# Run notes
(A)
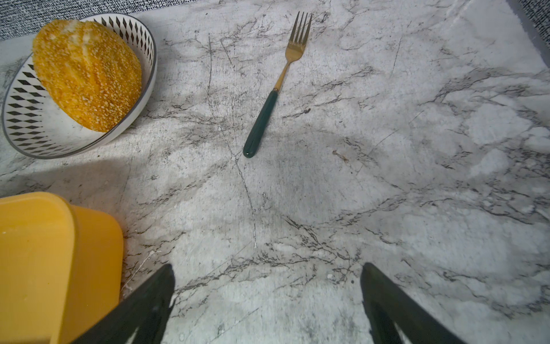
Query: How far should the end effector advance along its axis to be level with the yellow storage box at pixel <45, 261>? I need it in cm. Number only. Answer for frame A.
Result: 8.2
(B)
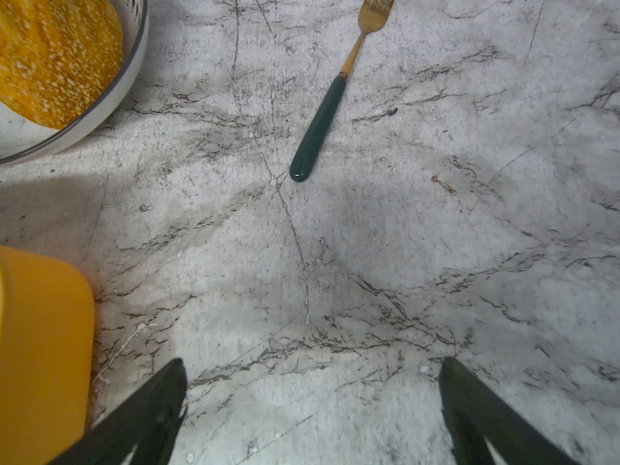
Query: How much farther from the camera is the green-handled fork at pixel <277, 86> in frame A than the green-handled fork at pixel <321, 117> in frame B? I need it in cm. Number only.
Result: 4.9
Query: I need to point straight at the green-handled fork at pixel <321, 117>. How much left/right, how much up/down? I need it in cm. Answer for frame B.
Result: right 0.4, up 6.9
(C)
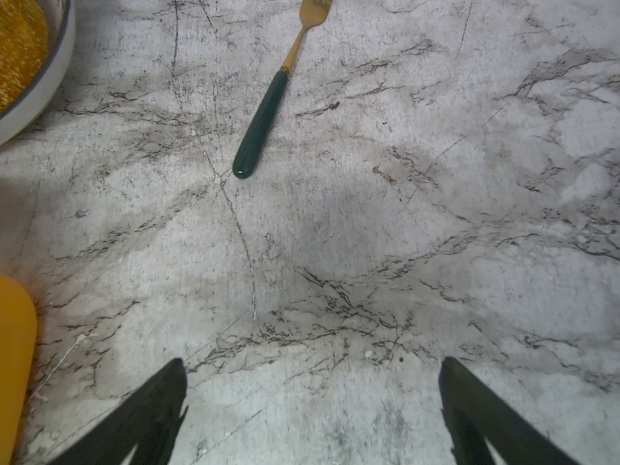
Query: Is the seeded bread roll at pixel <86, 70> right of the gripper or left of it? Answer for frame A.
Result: left
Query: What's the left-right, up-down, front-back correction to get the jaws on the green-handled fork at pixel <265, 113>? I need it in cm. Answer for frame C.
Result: left 3.7, up 7.2, forward 14.3
